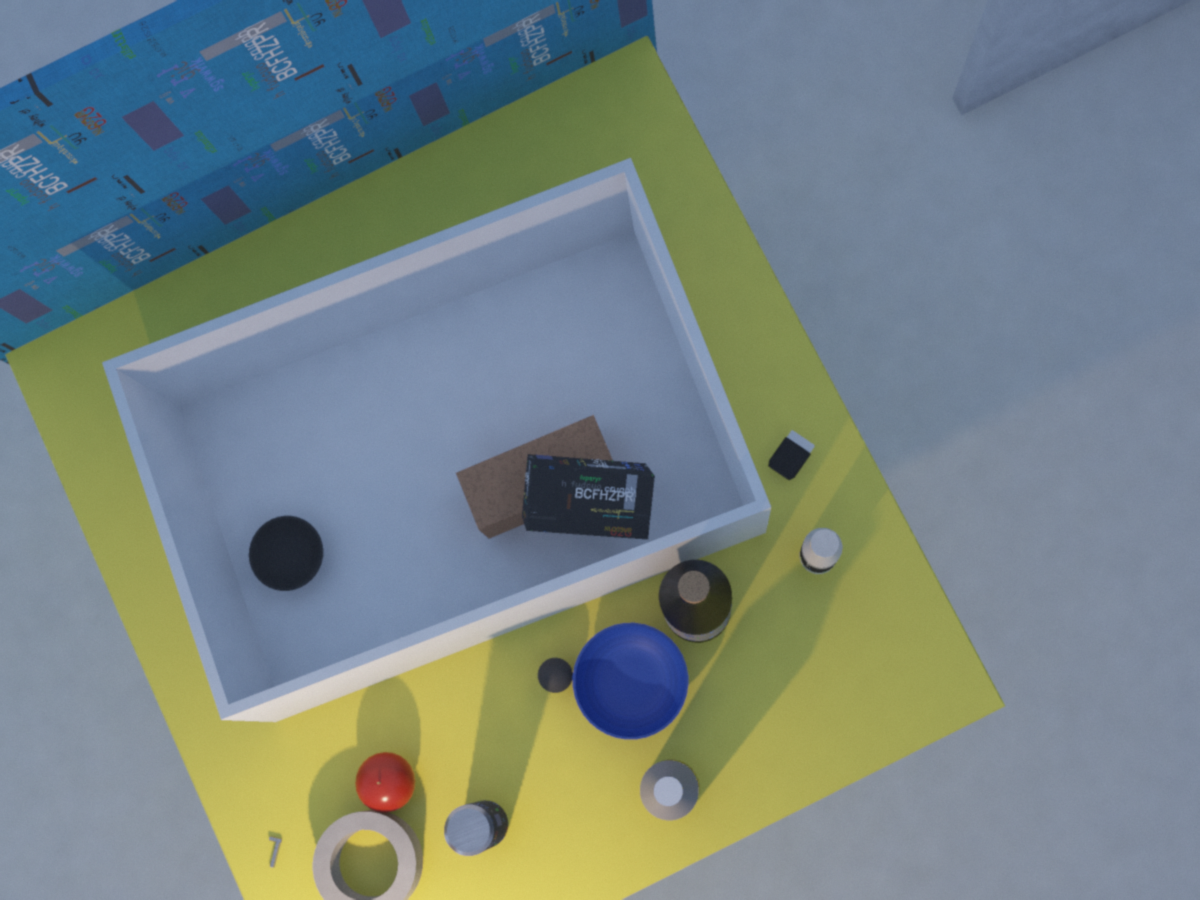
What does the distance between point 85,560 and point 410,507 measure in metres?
1.057

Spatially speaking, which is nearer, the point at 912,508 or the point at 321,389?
the point at 321,389

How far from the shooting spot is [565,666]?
1933 mm

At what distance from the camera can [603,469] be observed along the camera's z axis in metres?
1.841

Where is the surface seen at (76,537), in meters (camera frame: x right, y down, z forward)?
(-0.864, 0.144, 2.855)

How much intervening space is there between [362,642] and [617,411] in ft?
1.298

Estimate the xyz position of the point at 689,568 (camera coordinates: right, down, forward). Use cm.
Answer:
(9.1, 12.1, 176.1)

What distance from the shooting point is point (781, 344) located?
2009 mm

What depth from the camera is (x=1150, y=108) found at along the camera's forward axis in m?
2.849

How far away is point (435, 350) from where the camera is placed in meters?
2.033

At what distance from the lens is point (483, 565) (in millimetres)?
1987

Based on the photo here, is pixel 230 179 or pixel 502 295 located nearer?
pixel 230 179

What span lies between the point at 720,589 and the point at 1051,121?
1.440 m

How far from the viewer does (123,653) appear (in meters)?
2.817

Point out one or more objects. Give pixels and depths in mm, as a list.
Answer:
- box (587, 497): 1830 mm

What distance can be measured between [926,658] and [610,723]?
1.186 feet

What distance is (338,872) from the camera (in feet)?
6.344
